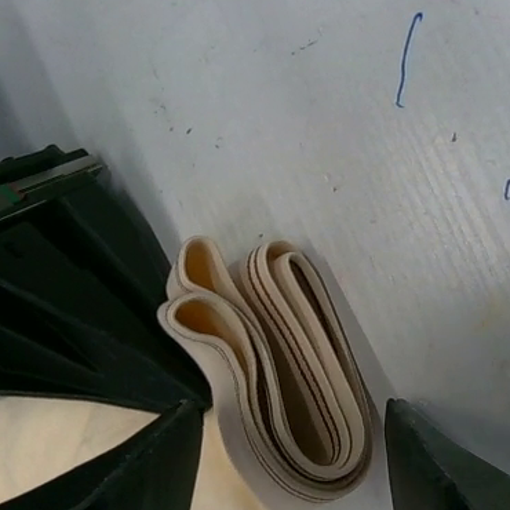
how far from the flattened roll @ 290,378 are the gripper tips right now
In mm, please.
Around 11 millimeters
